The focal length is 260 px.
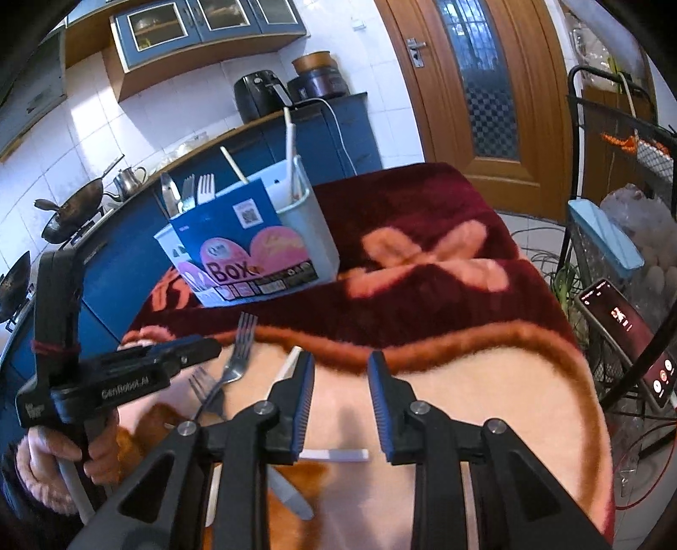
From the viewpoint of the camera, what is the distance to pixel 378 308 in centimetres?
20.8

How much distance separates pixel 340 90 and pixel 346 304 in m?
1.45

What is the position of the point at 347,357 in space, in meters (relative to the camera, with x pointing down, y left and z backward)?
(0.047, -0.006, -0.185)

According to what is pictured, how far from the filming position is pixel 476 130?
1.01 meters

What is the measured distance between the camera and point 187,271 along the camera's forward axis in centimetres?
26.5

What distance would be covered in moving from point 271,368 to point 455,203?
0.935 feet

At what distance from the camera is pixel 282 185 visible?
253 mm

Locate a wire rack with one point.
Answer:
[594, 257]

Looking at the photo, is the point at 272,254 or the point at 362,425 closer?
the point at 362,425

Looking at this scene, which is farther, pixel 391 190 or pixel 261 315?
pixel 391 190

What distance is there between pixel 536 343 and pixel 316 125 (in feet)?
4.02

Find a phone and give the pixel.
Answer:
[626,334]

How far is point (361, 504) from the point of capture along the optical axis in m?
0.11

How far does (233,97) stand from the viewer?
3.607ft

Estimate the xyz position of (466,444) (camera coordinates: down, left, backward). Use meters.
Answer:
(0.048, -0.040, -0.064)

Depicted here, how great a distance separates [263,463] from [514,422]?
13.4cm

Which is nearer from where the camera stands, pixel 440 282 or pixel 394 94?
pixel 440 282

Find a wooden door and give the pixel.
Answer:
[474, 85]

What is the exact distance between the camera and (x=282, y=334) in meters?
0.22

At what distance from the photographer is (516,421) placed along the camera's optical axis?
11.0 centimetres
